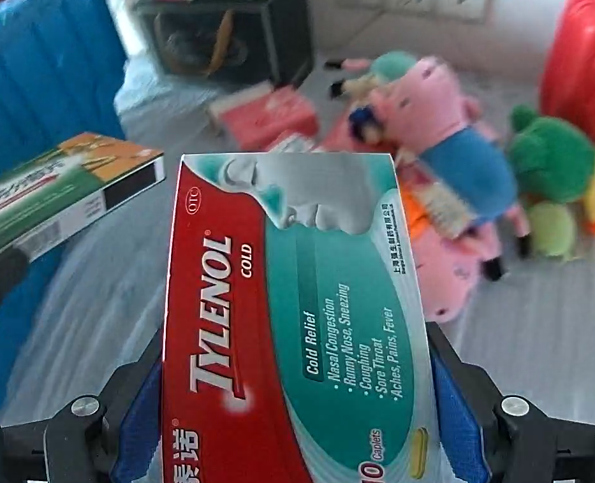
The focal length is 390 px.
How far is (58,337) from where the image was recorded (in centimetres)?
42.2

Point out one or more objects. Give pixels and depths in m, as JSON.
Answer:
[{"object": "black box", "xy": [233, 37], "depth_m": 0.530}, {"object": "green box", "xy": [40, 196], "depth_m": 0.178}]

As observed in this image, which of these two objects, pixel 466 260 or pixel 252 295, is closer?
pixel 252 295

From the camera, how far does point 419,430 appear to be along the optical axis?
0.09 metres

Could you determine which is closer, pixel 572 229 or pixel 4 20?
pixel 4 20

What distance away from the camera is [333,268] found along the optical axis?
0.11 meters

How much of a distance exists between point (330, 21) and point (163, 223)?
1.502ft

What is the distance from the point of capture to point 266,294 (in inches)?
4.13

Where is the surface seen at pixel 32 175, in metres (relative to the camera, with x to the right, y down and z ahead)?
(-0.159, -0.038, 0.195)

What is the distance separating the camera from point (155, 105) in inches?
25.71

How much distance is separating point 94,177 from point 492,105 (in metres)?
0.59

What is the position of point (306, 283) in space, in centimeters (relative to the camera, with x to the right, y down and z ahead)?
(0.2, 1.2, 10.7)

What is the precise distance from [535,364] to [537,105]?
17.39 inches

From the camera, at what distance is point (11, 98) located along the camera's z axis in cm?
31.0

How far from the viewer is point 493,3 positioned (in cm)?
49.4

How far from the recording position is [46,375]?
1.294 feet

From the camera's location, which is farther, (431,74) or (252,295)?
(431,74)

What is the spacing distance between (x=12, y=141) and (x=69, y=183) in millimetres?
230
